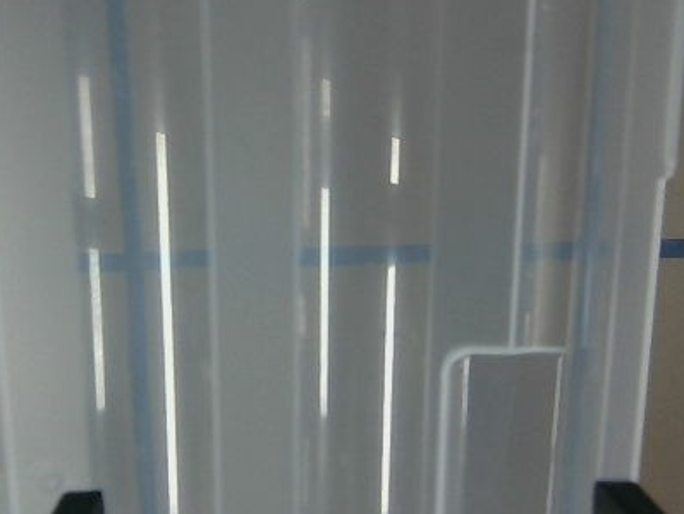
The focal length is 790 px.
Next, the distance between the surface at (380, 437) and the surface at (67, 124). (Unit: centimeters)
23.6 cm

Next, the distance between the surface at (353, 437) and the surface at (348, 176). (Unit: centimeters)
14.5 cm

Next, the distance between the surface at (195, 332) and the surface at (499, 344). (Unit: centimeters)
16.3 cm

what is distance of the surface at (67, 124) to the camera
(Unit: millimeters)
383 mm

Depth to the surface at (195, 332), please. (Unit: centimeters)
41.9 cm

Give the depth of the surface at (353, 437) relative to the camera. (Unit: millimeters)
444 mm

